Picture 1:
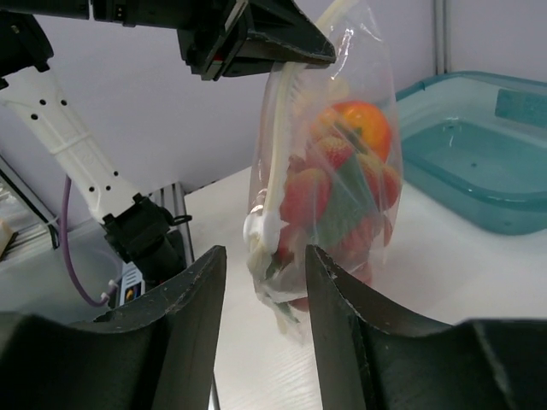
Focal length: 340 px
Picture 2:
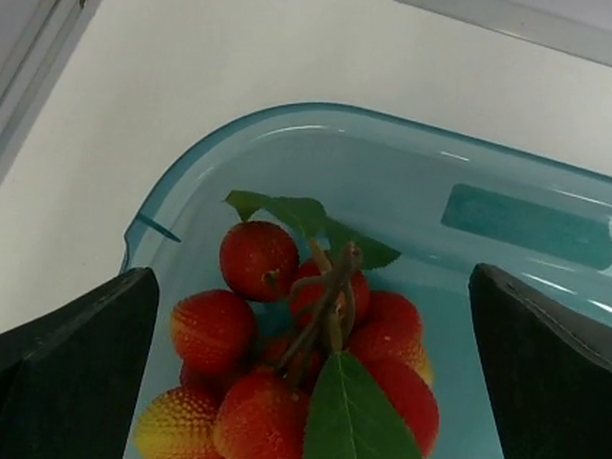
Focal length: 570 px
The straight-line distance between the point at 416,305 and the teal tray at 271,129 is 12 cm.
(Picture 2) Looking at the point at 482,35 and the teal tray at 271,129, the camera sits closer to the teal tray at 271,129.
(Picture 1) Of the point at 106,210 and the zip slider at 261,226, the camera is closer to the zip slider at 261,226.
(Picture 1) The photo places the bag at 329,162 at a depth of 22 cm.
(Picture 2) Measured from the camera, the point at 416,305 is 29 cm away.
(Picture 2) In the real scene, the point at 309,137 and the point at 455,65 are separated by 13 cm, point to point.
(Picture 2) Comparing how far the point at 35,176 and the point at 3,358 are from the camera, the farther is the point at 35,176.
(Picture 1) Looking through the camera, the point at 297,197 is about 20 cm away.
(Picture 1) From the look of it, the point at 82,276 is 63 cm from the camera.
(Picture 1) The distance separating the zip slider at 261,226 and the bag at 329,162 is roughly 7 cm.
